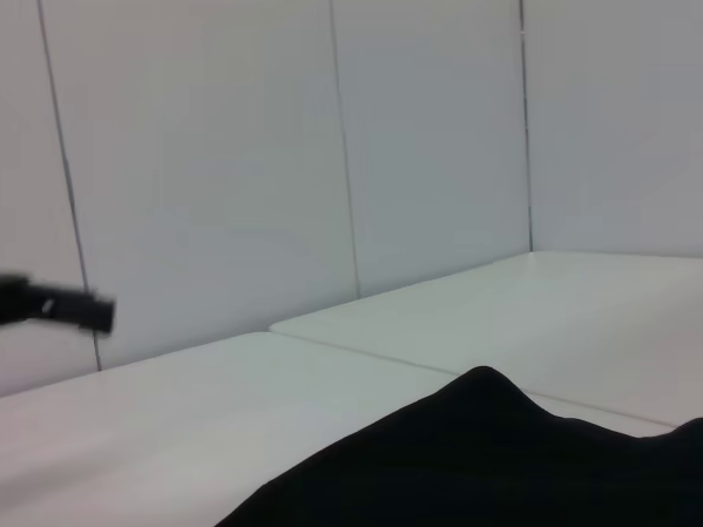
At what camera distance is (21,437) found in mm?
618

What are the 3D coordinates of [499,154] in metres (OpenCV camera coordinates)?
(0.249, -0.184, 1.199)

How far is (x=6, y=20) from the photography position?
72.3cm

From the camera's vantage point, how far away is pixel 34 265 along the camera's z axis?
0.762 m

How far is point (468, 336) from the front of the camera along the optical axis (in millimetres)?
785

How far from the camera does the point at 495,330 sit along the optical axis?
2.609 feet

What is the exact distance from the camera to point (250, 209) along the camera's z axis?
3.007 feet

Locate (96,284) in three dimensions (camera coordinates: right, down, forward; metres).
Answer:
(-0.286, 0.024, 0.804)

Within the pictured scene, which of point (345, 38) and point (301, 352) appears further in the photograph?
point (345, 38)

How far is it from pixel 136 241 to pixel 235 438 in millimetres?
350

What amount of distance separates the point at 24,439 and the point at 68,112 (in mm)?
351

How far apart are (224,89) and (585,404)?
0.569m

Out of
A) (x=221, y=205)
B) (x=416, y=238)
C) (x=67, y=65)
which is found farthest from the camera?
(x=416, y=238)

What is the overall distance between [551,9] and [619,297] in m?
0.521

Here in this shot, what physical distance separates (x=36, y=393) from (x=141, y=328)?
13.7cm

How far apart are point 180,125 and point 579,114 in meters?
0.649

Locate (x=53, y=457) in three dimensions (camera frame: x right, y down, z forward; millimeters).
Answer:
(-236, 153, 567)

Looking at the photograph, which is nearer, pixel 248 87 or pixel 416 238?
pixel 248 87

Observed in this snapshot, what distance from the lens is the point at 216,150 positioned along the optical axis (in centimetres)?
87.9

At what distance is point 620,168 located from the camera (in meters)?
1.117

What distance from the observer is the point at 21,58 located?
2.413 feet

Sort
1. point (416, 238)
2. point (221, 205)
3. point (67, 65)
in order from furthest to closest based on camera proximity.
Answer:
point (416, 238), point (221, 205), point (67, 65)
